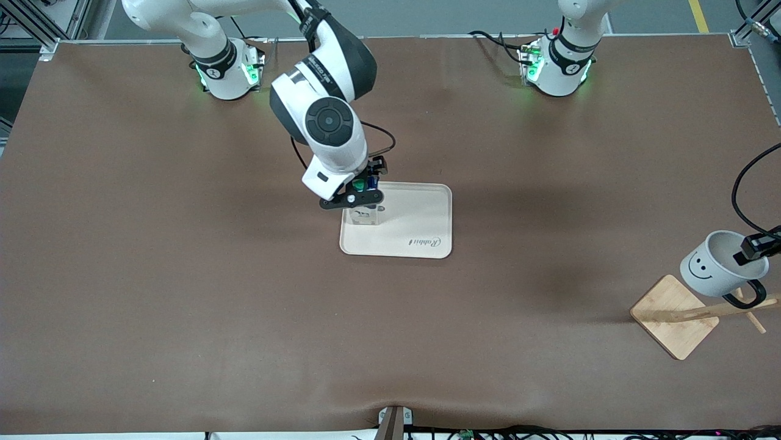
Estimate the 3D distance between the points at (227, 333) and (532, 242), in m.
0.843
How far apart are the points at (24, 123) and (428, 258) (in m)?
1.338
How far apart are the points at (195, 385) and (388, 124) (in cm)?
88.0
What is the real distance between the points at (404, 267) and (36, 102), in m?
1.298
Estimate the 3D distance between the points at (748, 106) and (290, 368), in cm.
156.4
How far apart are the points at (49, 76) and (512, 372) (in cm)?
169.0
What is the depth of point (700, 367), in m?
0.980
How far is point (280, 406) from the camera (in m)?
0.969
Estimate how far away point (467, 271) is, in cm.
107.4
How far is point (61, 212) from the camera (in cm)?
115.8
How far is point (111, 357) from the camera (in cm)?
101.7
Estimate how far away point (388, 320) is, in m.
1.034
